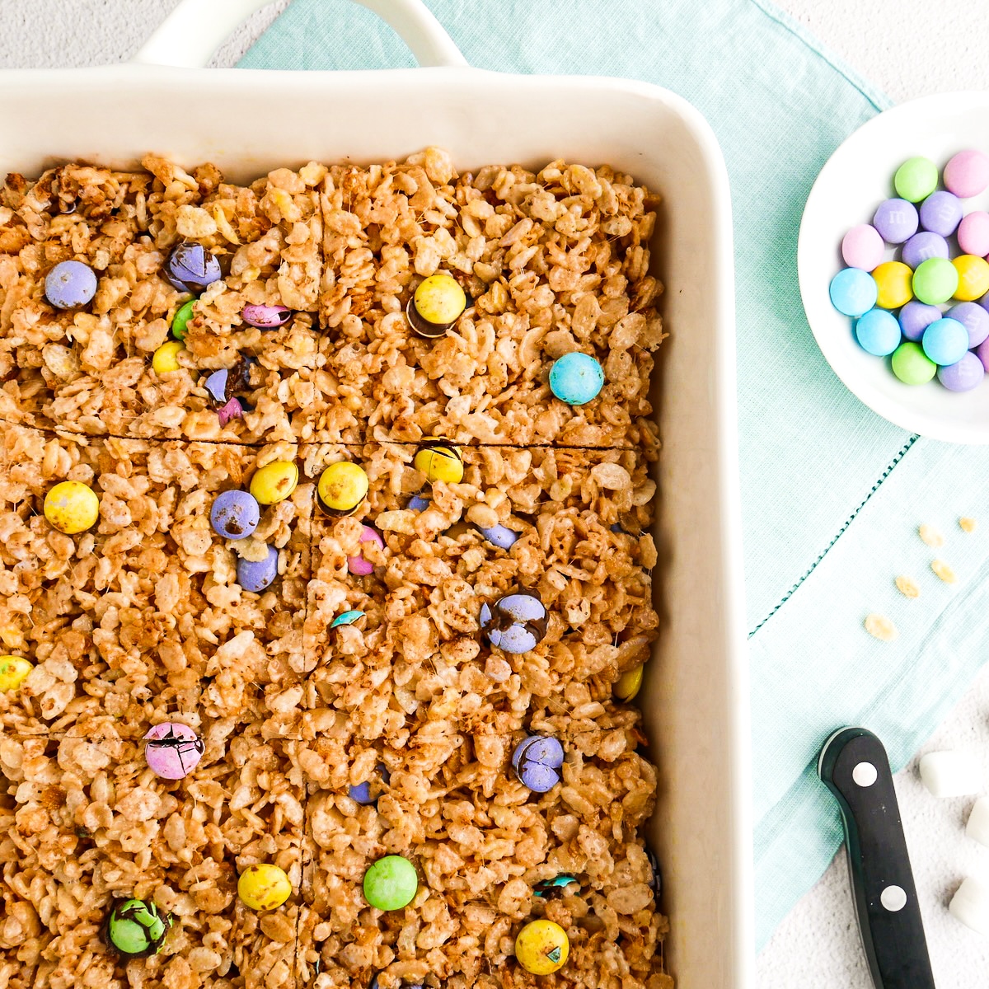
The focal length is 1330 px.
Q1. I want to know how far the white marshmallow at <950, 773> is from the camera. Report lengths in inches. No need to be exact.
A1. 15 in

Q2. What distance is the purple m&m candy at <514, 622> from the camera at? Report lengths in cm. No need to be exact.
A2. 31 cm

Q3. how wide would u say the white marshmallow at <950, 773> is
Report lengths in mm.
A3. 13 mm

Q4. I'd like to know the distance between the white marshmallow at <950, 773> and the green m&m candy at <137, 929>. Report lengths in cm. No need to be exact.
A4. 22 cm

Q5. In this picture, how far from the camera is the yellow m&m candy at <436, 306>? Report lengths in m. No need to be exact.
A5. 0.32 m

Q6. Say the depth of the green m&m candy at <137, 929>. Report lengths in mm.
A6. 309 mm

